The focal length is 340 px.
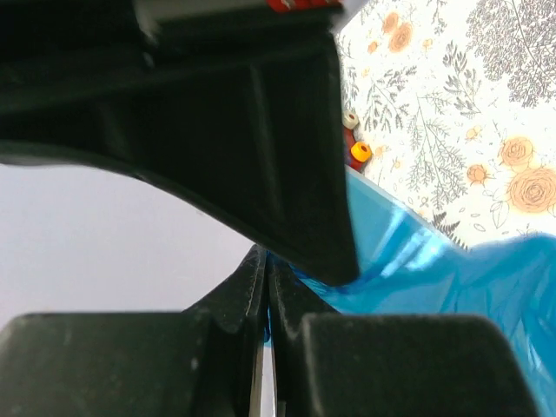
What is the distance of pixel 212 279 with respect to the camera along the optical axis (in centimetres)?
64.7

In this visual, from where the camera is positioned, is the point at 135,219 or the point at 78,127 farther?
the point at 135,219

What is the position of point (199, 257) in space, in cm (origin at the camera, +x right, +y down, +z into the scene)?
(-13.6, 8.7, 64.8)

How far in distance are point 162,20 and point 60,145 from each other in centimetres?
3.8

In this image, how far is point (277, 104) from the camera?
9.8 centimetres

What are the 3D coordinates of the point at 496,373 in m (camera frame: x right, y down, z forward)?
(0.020, 0.015, 0.030)

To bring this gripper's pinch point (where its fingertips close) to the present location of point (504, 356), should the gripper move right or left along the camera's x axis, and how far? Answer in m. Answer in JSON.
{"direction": "right", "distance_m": 0.023}

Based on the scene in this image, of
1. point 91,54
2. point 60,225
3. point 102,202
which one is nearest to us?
point 91,54

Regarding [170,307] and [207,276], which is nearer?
[170,307]

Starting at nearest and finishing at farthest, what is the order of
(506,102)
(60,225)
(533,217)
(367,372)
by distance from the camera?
(367,372)
(533,217)
(506,102)
(60,225)

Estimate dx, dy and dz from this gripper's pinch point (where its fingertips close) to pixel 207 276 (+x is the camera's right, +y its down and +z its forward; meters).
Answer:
(-0.119, 0.105, 0.494)

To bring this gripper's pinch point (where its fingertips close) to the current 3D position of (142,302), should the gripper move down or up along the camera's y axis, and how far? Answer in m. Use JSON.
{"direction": "down", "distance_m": 0.138}

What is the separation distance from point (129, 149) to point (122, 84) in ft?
0.052

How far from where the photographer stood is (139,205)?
626 mm

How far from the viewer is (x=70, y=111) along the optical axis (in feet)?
0.267

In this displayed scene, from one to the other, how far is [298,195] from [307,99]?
0.096 ft

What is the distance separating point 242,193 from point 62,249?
1.831 feet

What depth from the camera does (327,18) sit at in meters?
0.086

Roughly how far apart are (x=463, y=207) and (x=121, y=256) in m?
0.523

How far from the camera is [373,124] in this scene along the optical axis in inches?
19.22

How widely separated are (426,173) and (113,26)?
1.274ft

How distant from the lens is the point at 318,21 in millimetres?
86

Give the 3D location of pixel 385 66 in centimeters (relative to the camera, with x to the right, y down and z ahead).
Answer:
(16.3, -20.7, 48.4)

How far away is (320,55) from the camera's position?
94 mm

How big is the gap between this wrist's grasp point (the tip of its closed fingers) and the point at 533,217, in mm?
274

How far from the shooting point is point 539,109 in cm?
30.4

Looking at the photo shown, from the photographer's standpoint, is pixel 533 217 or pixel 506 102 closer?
pixel 533 217
